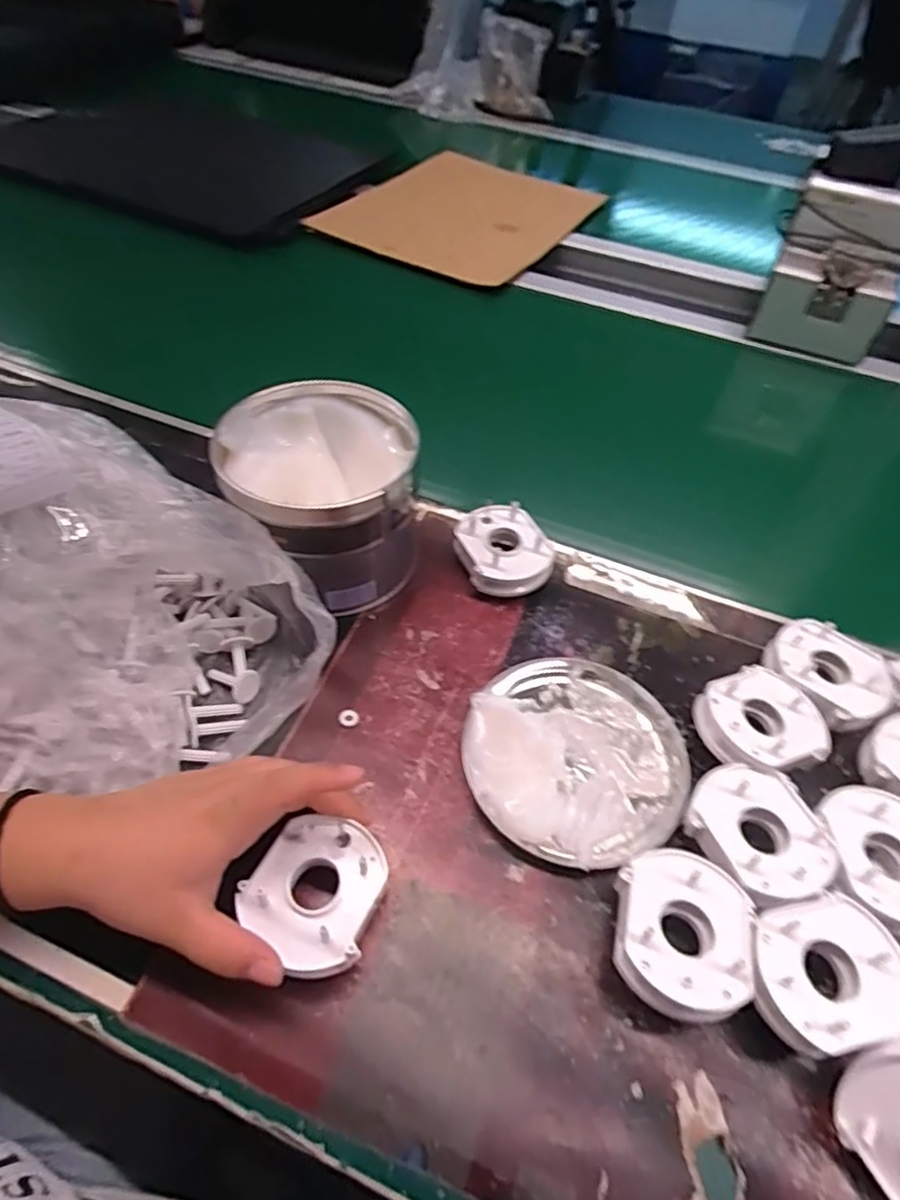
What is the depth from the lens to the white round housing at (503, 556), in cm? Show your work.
Opposite edges: (454, 551), (554, 551)
Actual size across the view: about 7.2 cm
Apparent size = 554 - 454 = 100 px
Focal length: about 660 px
Distance from the camera = focal length * actual size / apparent size = 660 * 7.2 / 100 = 47.5 cm
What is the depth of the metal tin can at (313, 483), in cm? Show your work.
Opposite edges: (334, 380), (336, 617)
Actual size across the view: about 16.2 cm
Apparent size = sqrt((336 - 334)^2 + (617 - 380)^2) = 237 px
Distance from the camera = focal length * actual size / apparent size = 660 * 16.2 / 237 = 45.1 cm
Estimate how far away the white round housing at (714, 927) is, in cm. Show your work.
Opposite edges: (683, 850), (683, 1022)
Actual size across the view: about 8.3 cm
Apparent size = 1022 - 850 = 172 px
Distance from the camera = focal length * actual size / apparent size = 660 * 8.3 / 172 = 31.8 cm
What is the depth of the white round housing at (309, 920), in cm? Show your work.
Opposite edges: (310, 813), (310, 980)
Actual size across the view: about 8.1 cm
Apparent size = 980 - 813 = 167 px
Distance from the camera = focal length * actual size / apparent size = 660 * 8.1 / 167 = 32.0 cm
